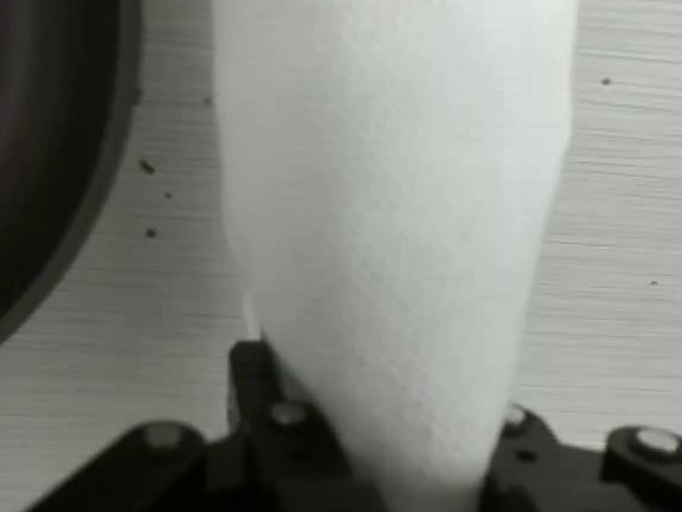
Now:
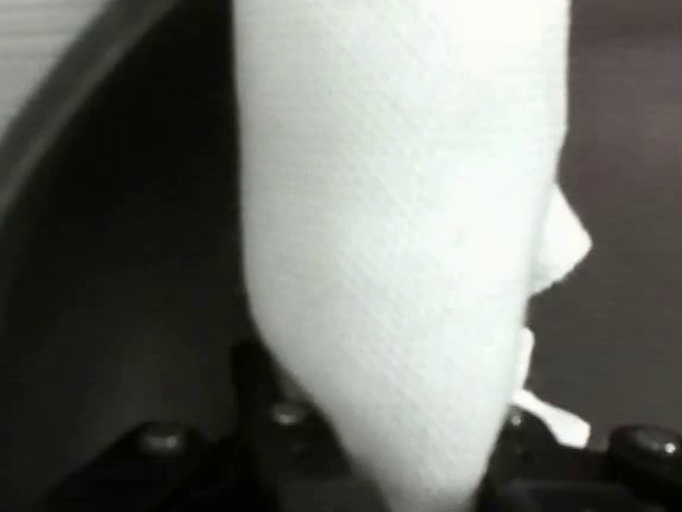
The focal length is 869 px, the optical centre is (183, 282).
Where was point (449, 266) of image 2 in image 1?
moved
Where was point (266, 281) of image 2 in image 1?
moved
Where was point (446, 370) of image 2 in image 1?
moved
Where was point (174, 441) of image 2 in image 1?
on the gripper
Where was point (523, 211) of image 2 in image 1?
moved
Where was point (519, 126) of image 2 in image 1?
moved
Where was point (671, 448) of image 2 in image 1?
on the gripper
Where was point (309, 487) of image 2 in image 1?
on the gripper
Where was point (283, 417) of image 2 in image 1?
on the gripper
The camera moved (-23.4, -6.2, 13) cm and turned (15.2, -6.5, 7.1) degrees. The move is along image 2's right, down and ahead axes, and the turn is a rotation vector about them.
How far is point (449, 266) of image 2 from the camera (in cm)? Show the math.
Same point in image 1: it moved, so can't triangulate
Depth by eye ≈ 11.9 cm
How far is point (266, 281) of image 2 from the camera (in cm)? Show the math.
Same point in image 1: it moved, so can't triangulate
Depth by eye ≈ 13.1 cm
